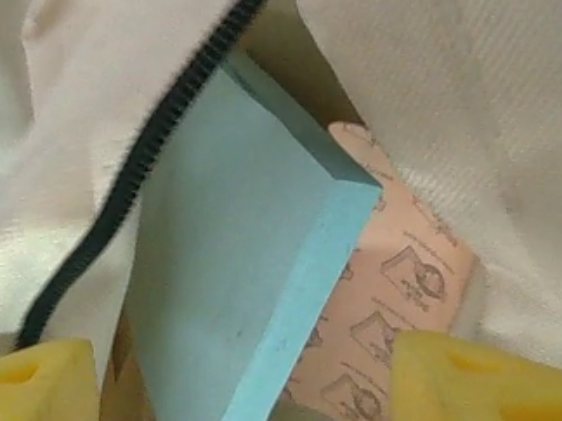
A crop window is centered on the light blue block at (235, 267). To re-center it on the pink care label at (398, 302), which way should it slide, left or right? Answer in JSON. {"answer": "right"}
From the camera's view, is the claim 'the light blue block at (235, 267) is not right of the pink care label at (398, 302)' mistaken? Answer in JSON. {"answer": "no"}
